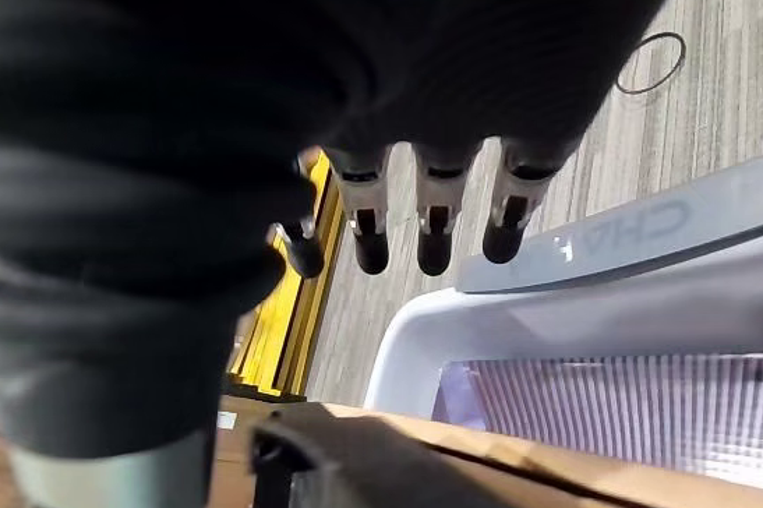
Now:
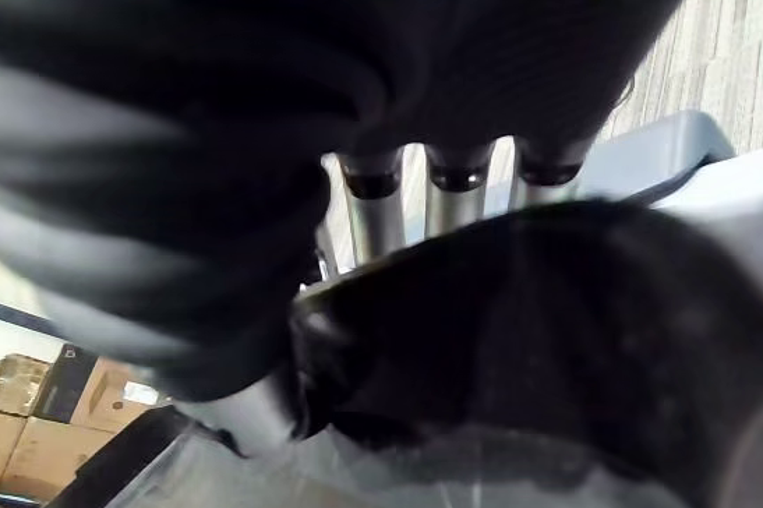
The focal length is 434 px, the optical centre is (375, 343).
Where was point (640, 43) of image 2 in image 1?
on the gripper
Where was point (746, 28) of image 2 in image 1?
out of view
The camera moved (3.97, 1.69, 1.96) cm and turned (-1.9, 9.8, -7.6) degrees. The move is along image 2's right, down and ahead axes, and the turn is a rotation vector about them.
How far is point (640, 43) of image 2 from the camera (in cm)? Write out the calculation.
In image 1: it moves with the camera, so can't triangulate
Estimated depth ≈ 8.8 cm
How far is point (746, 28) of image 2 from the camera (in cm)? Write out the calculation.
In image 1: out of view, so can't triangulate
Estimated depth ≈ 68.7 cm
